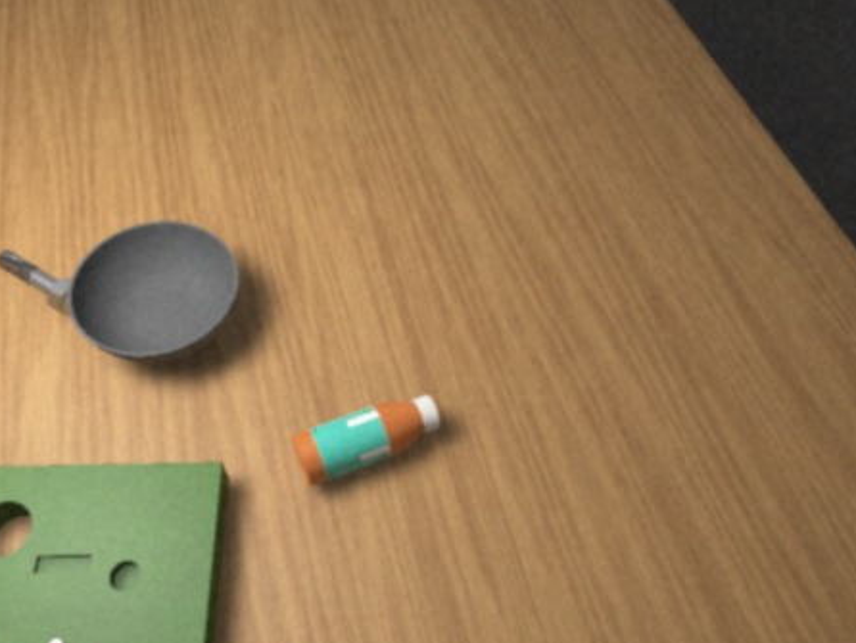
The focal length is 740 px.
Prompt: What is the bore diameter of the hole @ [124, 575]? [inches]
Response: 0.9

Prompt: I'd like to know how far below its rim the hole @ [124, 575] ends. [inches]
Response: 0.5

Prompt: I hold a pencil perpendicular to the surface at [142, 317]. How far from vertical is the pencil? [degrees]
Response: 1

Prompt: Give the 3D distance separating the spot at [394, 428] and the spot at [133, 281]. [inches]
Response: 12.1

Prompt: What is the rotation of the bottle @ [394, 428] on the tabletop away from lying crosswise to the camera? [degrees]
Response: 25

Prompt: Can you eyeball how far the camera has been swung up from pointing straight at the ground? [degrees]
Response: 35

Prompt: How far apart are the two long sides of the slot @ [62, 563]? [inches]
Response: 0.5

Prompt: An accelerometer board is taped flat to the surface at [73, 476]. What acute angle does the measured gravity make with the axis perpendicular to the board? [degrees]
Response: 0

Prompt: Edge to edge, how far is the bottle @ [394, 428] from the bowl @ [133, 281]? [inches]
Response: 4.6

